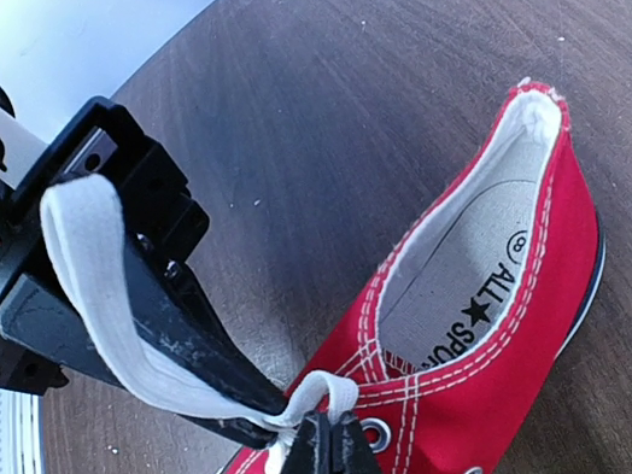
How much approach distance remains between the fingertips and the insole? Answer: Around 43 millimeters to go.
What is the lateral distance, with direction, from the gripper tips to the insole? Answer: 38 millimeters right to line up with the insole.
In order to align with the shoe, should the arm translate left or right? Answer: Going by the photo, right.
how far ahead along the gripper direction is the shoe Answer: Approximately 36 millimeters.
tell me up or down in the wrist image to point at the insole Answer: The answer is up.
